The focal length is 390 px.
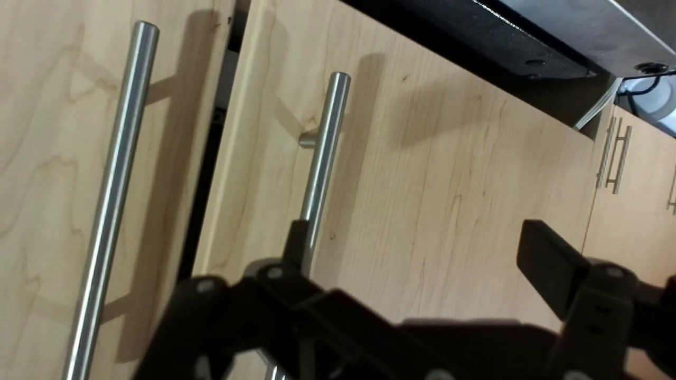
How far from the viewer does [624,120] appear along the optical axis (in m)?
1.267

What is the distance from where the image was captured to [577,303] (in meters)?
0.095

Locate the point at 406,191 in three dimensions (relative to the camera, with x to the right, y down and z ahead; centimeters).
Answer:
(5.0, 0.0, 28.5)

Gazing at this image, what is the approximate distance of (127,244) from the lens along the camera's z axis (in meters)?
0.219

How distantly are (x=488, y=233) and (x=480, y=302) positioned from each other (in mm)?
63

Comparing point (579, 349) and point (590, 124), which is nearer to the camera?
point (579, 349)

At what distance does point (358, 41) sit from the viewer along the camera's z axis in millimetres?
248

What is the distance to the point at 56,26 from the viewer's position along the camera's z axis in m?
0.192

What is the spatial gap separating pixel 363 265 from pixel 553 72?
328 mm

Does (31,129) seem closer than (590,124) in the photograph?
Yes

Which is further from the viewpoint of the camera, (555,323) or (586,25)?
(555,323)

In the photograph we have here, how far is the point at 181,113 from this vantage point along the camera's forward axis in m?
0.226

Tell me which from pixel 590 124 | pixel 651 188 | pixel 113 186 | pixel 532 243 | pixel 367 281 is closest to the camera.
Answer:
pixel 532 243

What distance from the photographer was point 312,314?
9.0 cm

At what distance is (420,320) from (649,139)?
5.162 ft

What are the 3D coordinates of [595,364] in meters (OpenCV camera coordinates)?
(0.048, 0.032, 0.073)

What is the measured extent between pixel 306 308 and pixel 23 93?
0.626 ft

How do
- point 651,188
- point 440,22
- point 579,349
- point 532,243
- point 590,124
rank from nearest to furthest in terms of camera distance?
1. point 579,349
2. point 532,243
3. point 440,22
4. point 590,124
5. point 651,188

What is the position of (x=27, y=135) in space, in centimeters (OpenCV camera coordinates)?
(-15.4, -2.7, 19.2)

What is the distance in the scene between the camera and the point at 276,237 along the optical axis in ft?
0.748

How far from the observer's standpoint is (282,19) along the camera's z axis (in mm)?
218

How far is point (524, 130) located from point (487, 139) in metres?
0.054

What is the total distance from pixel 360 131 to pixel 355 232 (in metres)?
0.068
